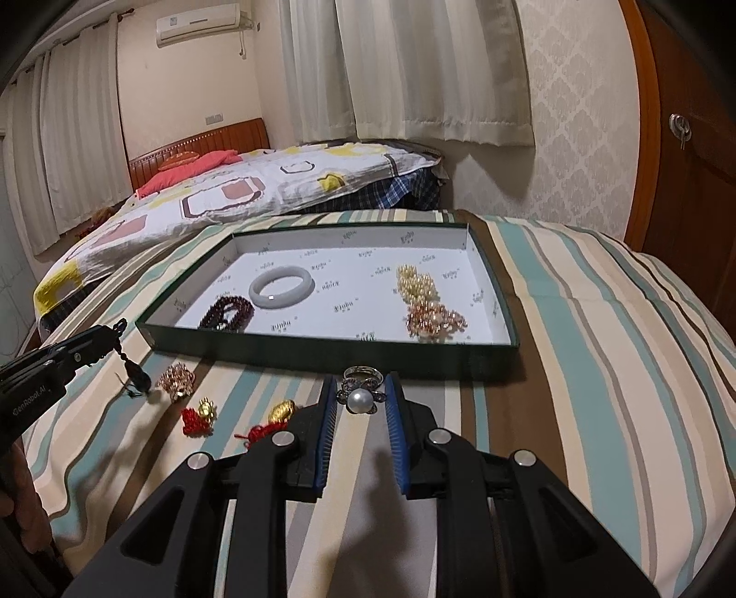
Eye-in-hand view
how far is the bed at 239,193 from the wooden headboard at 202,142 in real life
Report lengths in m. 2.058 metres
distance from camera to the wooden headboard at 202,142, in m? 1.947 metres
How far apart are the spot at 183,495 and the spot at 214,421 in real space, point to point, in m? 0.134 metres
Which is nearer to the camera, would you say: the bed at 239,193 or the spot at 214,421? the spot at 214,421
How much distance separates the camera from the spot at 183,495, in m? 0.049 metres
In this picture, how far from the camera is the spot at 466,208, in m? 0.966 metres
